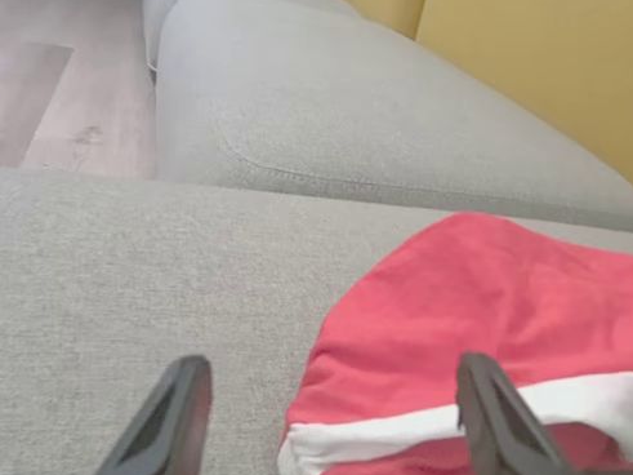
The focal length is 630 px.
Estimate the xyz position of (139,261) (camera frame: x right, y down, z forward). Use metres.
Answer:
(-0.083, 0.012, 0.300)

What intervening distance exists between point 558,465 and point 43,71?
2.07m

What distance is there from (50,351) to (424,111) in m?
0.62

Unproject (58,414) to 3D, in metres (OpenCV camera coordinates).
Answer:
(-0.085, 0.058, 0.203)

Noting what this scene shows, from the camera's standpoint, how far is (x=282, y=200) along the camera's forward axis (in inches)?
16.72

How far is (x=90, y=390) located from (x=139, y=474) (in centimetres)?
15.2

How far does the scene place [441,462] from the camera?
0.544ft

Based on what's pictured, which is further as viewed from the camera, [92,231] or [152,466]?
[92,231]

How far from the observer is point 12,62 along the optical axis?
193.7 cm

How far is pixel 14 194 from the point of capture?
0.35 m

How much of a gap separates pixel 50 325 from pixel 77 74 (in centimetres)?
188.8

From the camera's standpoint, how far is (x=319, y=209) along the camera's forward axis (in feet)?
1.37

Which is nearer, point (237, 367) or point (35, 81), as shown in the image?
point (237, 367)

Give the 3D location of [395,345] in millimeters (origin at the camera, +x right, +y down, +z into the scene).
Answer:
(25, 35, 200)

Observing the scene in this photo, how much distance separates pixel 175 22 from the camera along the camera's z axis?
1.34 metres

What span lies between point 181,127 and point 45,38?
175.4cm

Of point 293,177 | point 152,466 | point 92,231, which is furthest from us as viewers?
point 293,177

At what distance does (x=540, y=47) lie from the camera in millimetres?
1136

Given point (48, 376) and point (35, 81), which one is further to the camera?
point (35, 81)

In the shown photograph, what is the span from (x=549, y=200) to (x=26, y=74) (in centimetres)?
163.2

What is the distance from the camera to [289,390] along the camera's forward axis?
9.19 inches

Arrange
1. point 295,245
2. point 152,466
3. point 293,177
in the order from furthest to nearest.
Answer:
point 293,177
point 295,245
point 152,466

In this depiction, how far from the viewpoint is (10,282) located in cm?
26.5
